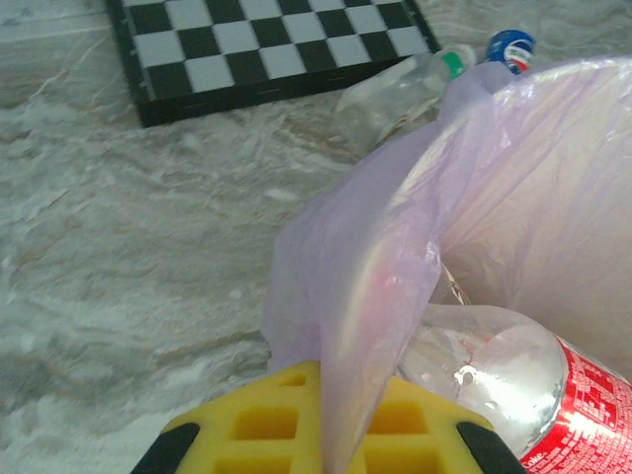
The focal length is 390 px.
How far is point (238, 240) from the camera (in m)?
0.389
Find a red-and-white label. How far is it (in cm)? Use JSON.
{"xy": [589, 439], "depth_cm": 13.3}
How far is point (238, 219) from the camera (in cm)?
39.5
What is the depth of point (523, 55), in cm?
46.6
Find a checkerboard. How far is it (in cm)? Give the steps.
Location: (198, 56)
Opposite edges: (123, 63), (394, 63)
Size in pixels = 394 - 123 = 271 px
Real size ≈ 29.2 cm
Distance from the camera = focal length · real size / size in pixels = 390 · 29.2 / 271 = 42.0 cm
